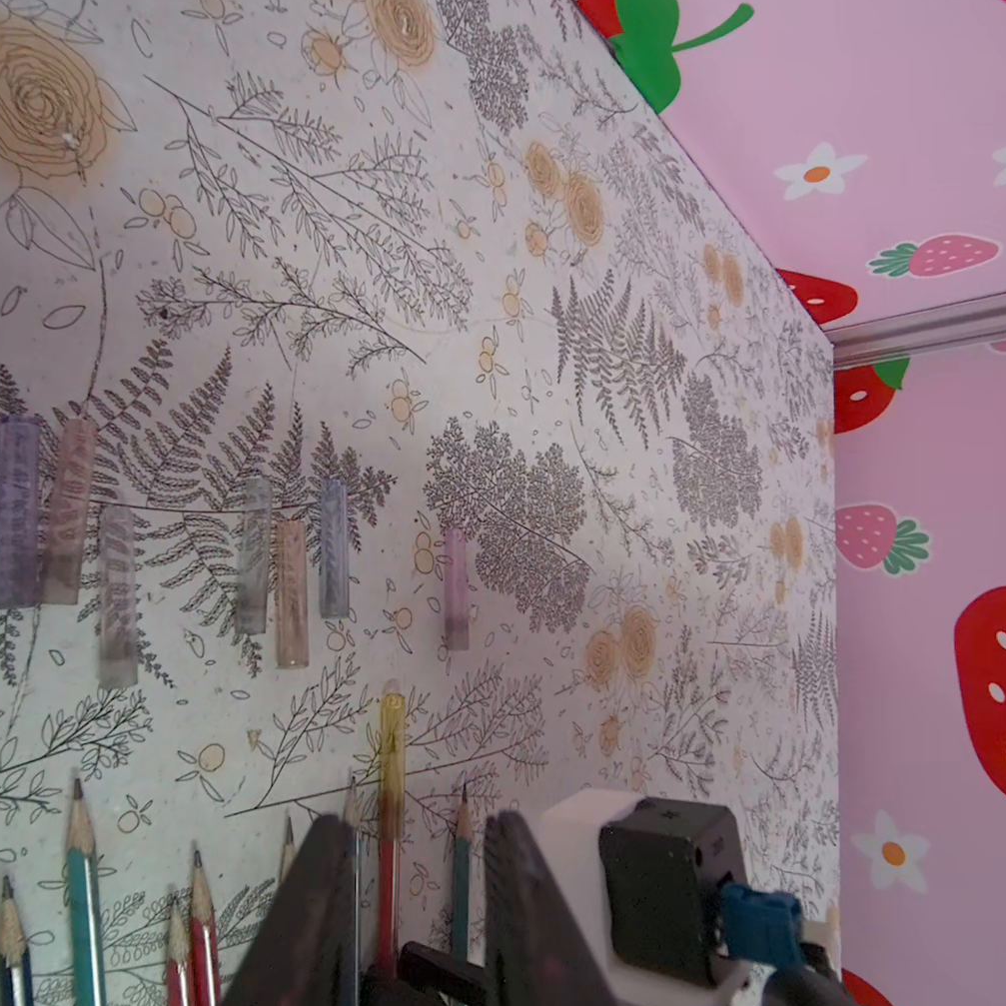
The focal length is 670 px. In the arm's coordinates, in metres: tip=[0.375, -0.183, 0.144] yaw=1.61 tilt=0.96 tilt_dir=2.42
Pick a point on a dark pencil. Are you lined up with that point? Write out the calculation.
Dark pencil: pixel (13, 947)
Spot straight below the gripper: (99, 712)
Error right in the image ≈ -0.018 m
Error up in the image ≈ -0.048 m
Image right, in the arm's axes = (cos(yaw), sin(yaw)) = (cos(1.61), sin(1.61)) = (-0.039, 0.999)
Image up, in the arm's axes = (-sin(yaw), cos(yaw)) = (-0.999, -0.039)
Move = error right × image right + error up × image up = -0.018 × (-0.039, 0.999) + (-0.048) × (-0.999, -0.039) = (0.049, -0.016) m
Goal = tip + move = (0.375, -0.183) + (0.049, -0.016) = (0.424, -0.199) m
Distance to move = √(0.049² + (-0.016)²) = 0.052 m
Lined up (within 0.02 m)? 0.052 ≥ 0.02, so no
